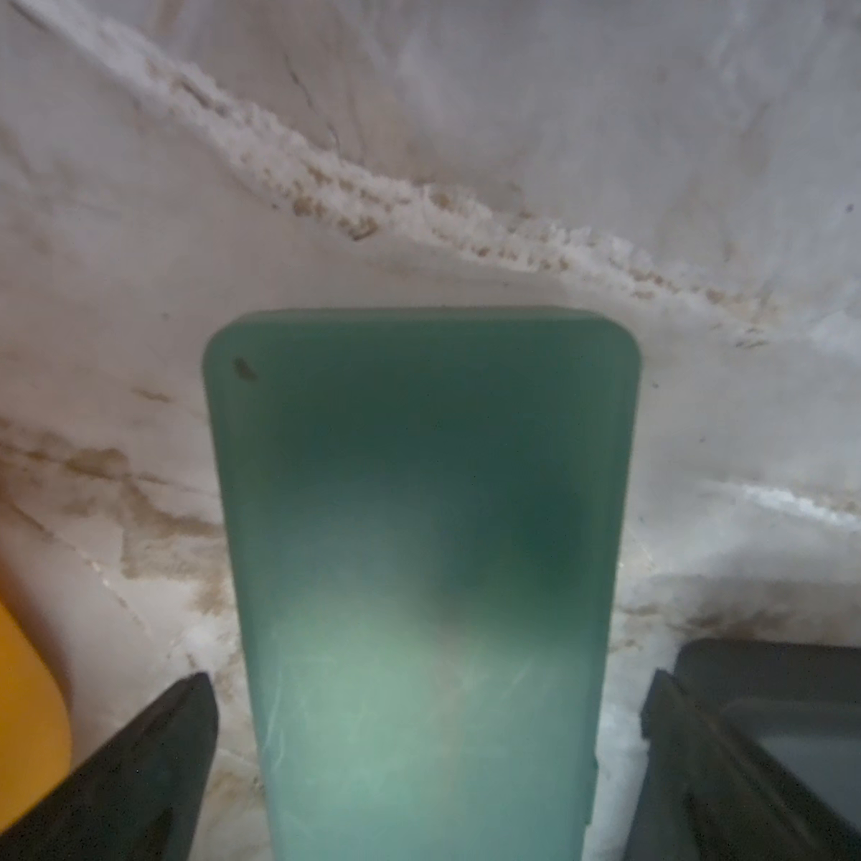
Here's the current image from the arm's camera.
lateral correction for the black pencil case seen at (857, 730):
right
